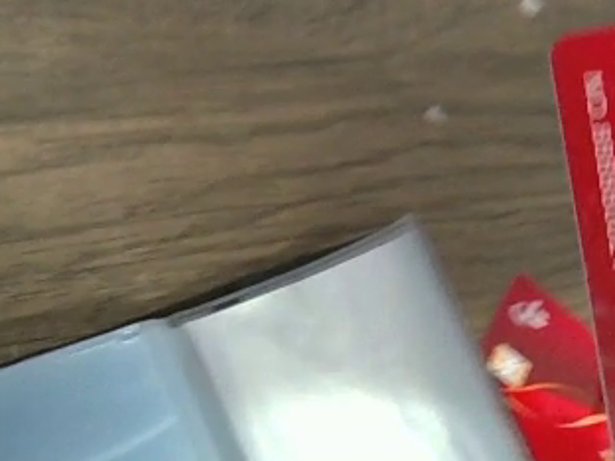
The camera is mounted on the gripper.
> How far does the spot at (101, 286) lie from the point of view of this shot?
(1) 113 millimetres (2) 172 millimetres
(2)
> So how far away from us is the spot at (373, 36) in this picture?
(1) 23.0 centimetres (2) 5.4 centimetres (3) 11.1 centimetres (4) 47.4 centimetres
(1)
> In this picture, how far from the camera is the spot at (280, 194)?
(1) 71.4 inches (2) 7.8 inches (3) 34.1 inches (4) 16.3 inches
(2)
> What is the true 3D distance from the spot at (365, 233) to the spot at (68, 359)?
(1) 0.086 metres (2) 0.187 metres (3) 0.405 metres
(1)
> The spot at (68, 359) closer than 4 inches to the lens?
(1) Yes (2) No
(2)
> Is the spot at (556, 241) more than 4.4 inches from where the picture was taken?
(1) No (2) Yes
(2)
